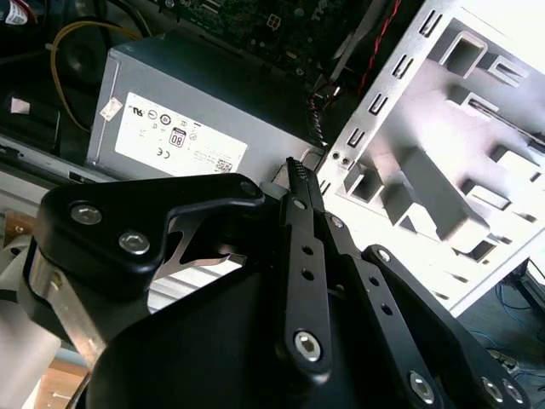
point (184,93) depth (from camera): 199 millimetres
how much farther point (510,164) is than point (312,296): 286 millimetres
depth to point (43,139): 219 millimetres
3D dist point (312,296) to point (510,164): 386 millimetres
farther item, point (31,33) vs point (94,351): point (31,33)
